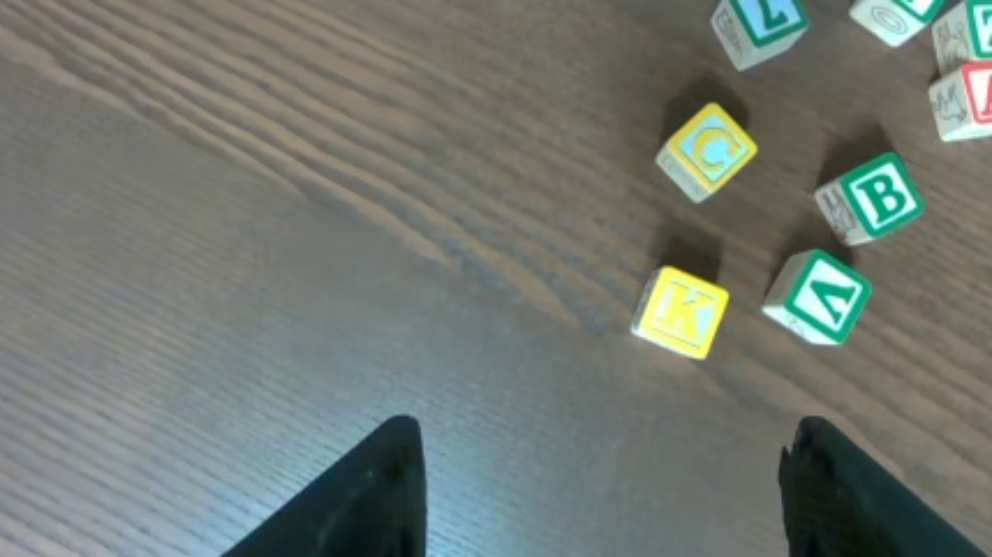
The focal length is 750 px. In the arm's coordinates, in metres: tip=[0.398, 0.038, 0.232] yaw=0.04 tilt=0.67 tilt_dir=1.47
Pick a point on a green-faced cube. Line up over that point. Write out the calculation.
Green-faced cube: at (761, 21)
Spot straight below the gripper: (535, 381)
Offset right in the image ≈ 0.094 m
Offset up in the image ≈ 0.157 m
Image right, in the arm's axes = (cos(yaw), sin(yaw)) = (cos(0.04), sin(0.04)) = (0.999, 0.040)
Image up, in the arm's axes = (-sin(yaw), cos(yaw)) = (-0.040, 0.999)
Move = offset right * image right + offset up * image up = 0.094 * (0.999, 0.040) + 0.157 * (-0.040, 0.999) = (0.088, 0.161) m
Goal = tip + move = (0.398, 0.038) + (0.088, 0.161) = (0.486, 0.199) m
Length of the move = sqrt(0.088^2 + 0.161^2) = 0.183 m
Lined up before the move (within 0.02 m)? 0.183 >= 0.02, so no
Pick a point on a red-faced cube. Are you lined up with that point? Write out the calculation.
Red-faced cube: at (981, 98)
Spot straight below the gripper: (535, 381)
Offset right in the image ≈ 0.196 m
Offset up in the image ≈ 0.127 m
Image right, in the arm's axes = (cos(yaw), sin(yaw)) = (cos(0.04), sin(0.04)) = (0.999, 0.040)
Image up, in the arm's axes = (-sin(yaw), cos(yaw)) = (-0.040, 0.999)
Move = offset right * image right + offset up * image up = 0.196 * (0.999, 0.040) + 0.127 * (-0.040, 0.999) = (0.191, 0.135) m
Goal = tip + move = (0.398, 0.038) + (0.191, 0.135) = (0.589, 0.173) m
Length of the move = sqrt(0.191^2 + 0.135^2) = 0.234 m
Lined up (within 0.02 m)? 0.234 >= 0.02, so no
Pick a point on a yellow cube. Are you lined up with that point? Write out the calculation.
Yellow cube: at (683, 301)
Spot straight below the gripper: (535, 381)
Offset right in the image ≈ 0.058 m
Offset up in the image ≈ 0.034 m
Image right, in the arm's axes = (cos(yaw), sin(yaw)) = (cos(0.04), sin(0.04)) = (0.999, 0.040)
Image up, in the arm's axes = (-sin(yaw), cos(yaw)) = (-0.040, 0.999)
Move = offset right * image right + offset up * image up = 0.058 * (0.999, 0.040) + 0.034 * (-0.040, 0.999) = (0.057, 0.036) m
Goal = tip + move = (0.398, 0.038) + (0.057, 0.036) = (0.455, 0.074) m
Length of the move = sqrt(0.057^2 + 0.036^2) = 0.067 m
Lined up (within 0.02 m)? 0.067 >= 0.02, so no
